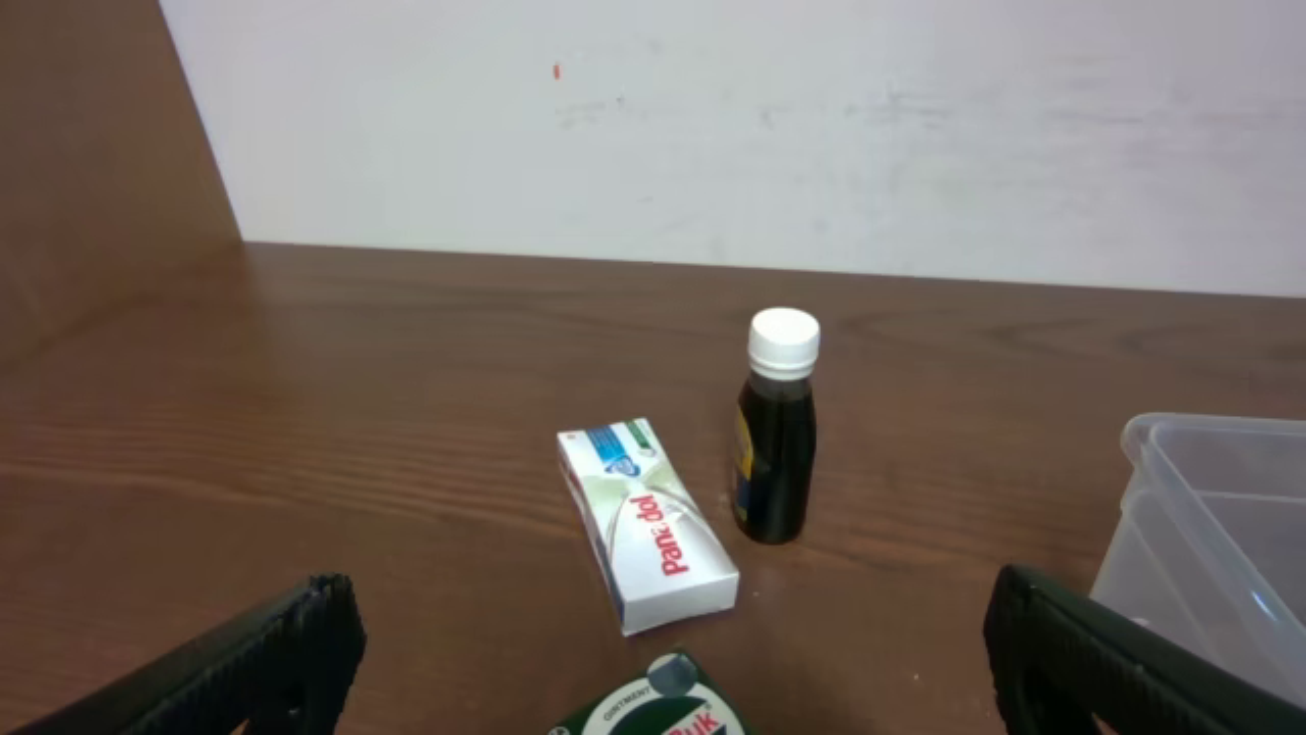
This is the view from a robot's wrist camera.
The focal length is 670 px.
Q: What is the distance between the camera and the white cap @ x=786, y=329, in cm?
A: 27.6 centimetres.
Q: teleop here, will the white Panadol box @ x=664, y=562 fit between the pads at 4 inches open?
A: Yes.
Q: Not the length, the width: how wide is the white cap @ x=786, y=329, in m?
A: 0.028 metres.
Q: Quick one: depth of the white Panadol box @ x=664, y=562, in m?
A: 0.276 metres.
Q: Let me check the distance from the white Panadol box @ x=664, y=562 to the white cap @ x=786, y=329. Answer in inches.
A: 4.3 inches.
